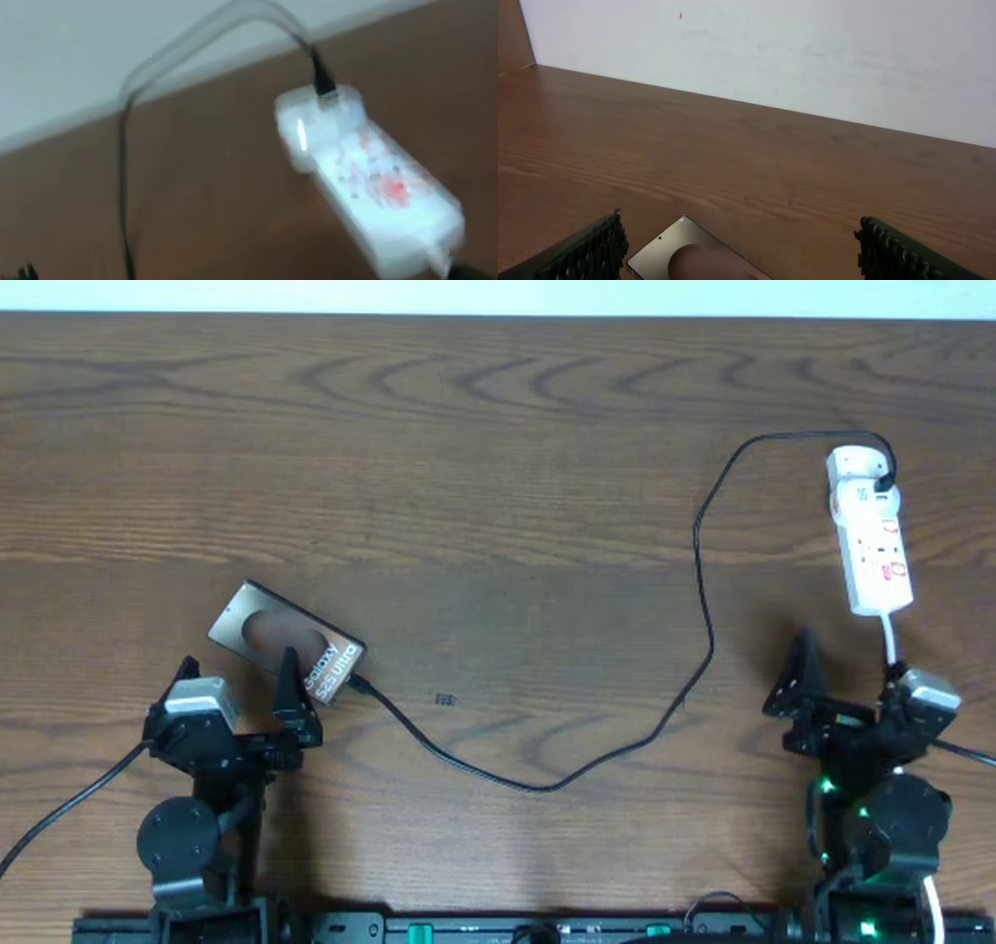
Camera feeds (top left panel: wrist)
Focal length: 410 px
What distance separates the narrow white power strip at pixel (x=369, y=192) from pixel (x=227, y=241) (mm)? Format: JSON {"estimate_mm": 117}
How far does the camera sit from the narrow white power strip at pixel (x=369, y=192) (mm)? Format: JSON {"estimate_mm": 294}
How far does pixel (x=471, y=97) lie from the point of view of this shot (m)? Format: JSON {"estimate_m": 0.402}
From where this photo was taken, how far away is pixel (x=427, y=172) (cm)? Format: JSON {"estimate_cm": 33.2}
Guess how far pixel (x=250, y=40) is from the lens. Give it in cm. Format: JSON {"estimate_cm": 60.4}
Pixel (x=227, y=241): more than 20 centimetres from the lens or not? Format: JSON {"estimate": true}
